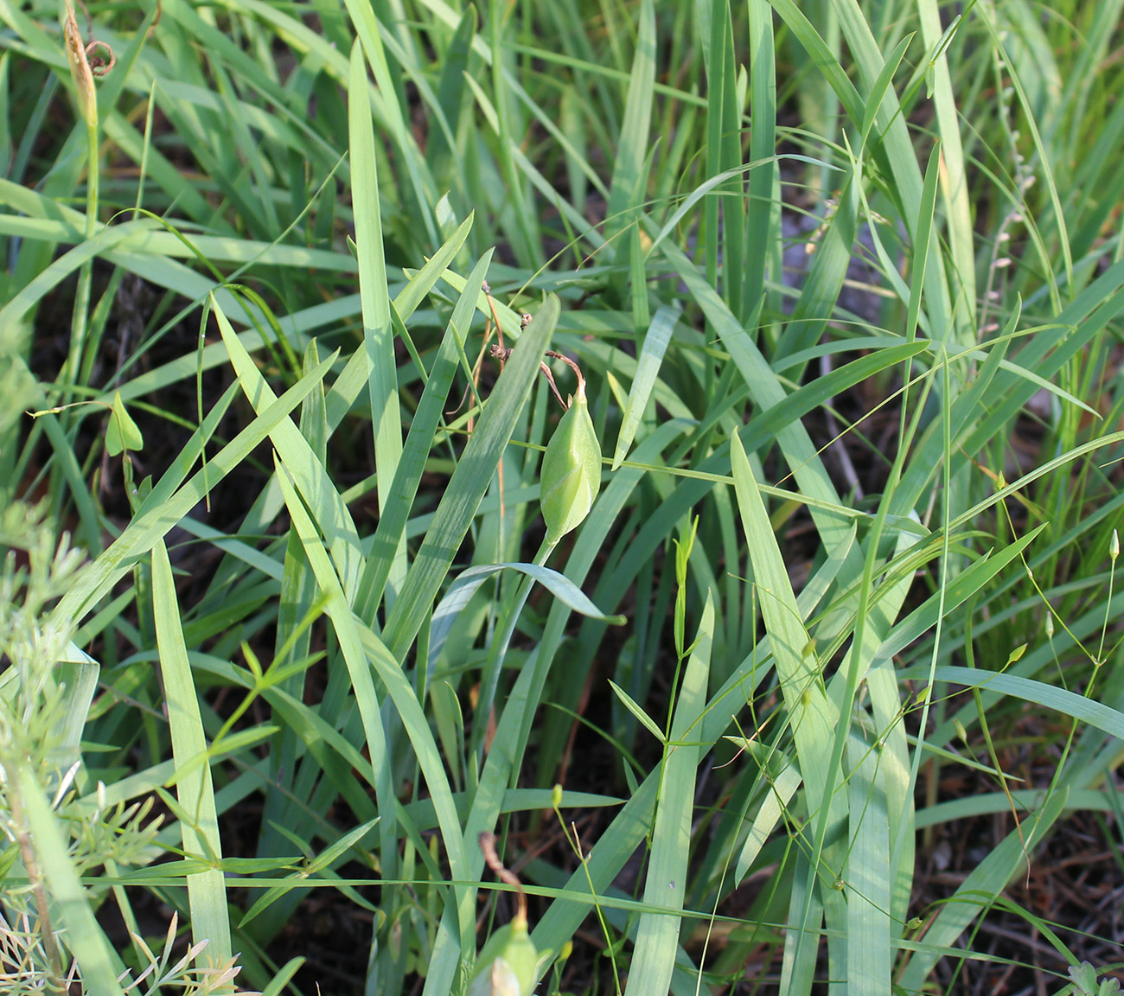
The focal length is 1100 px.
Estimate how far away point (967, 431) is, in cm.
40.9
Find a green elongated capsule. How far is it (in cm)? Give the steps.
Location: (570, 470)
Opposite edges: (557, 542), (584, 381)
Apparent span = √((584 - 557)² + (542 - 381)²) = 163 px
Actual span ≈ 4.6 cm
Distance = focal length × actual span / apparent span = 1100 × 4.6 / 163 = 31.0 cm
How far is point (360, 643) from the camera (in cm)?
34.0
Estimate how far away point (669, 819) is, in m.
0.34
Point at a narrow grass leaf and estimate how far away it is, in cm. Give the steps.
Location: (186, 756)
Opposite edges: (158, 539), (220, 961)
Apparent span = √((220 - 158)² + (961 - 539)²) = 427 px
Actual span ≈ 12.7 cm
Distance = focal length × actual span / apparent span = 1100 × 12.7 / 427 = 32.7 cm
